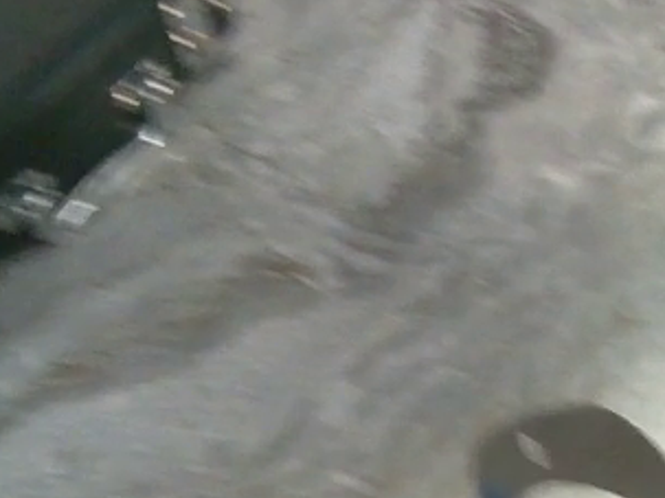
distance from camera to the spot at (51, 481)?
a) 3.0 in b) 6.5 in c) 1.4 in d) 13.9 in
d
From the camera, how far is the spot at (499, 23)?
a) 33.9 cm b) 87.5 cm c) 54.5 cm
c
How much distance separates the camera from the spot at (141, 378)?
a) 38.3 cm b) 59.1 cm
a
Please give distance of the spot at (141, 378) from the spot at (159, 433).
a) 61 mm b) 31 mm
b
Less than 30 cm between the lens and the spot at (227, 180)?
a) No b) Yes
a
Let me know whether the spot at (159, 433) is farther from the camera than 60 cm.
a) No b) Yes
a
